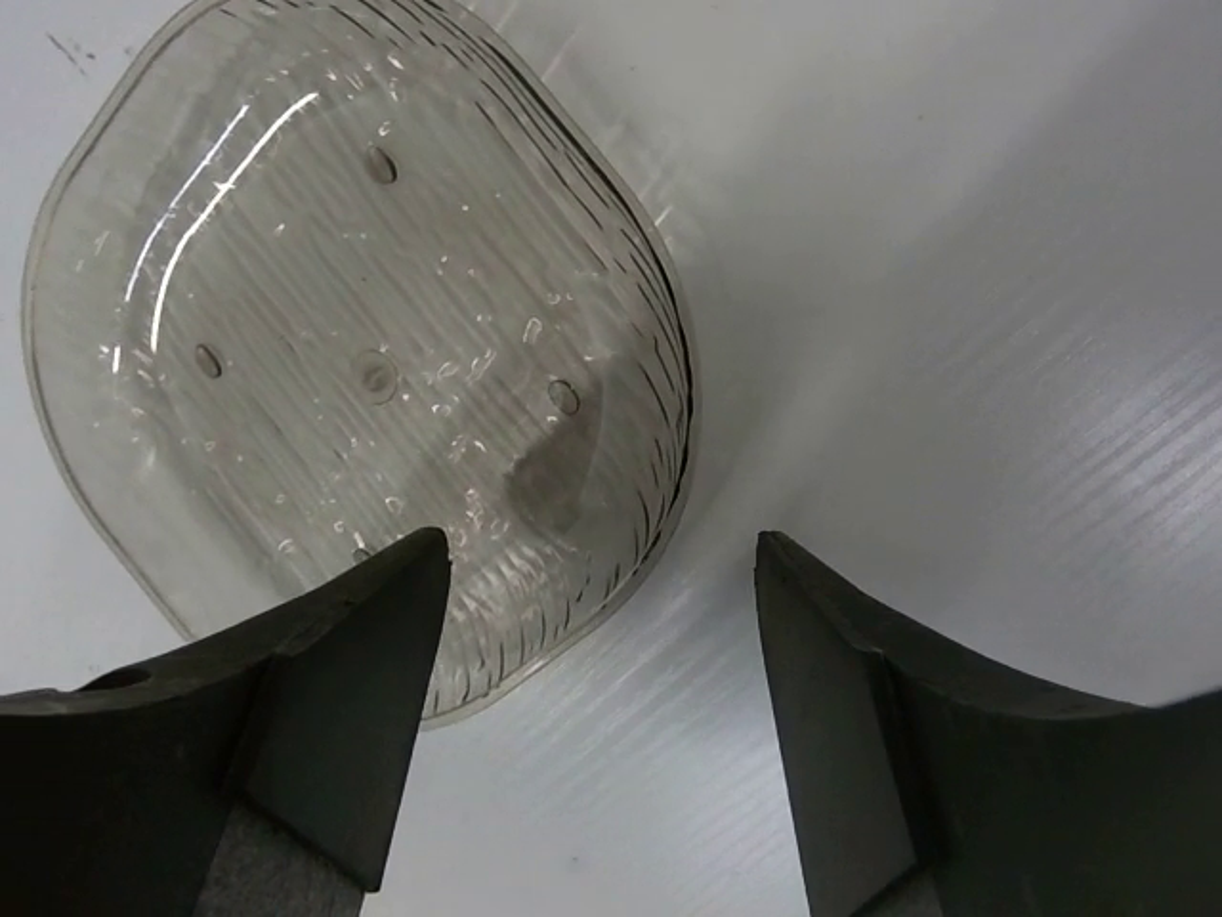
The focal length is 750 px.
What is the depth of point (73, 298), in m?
0.185
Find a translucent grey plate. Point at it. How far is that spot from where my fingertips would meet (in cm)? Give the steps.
Where the fingertips would meet: at (597, 549), depth ≈ 14.9 cm
Translucent grey plate: at (350, 300), depth ≈ 16.6 cm
Ahead = object depth - fingertip depth = 16.6 - 14.9 = 1.7 cm
Right of the fingertips ≈ -5.6 cm
Down from the fingertips ≈ -5.3 cm
Straight-line distance = √(ahead² + right² + down²) = √(1.7² + (-5.6)² + (-5.3)²) = 7.9 cm
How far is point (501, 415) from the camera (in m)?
0.163
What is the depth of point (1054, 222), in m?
0.130
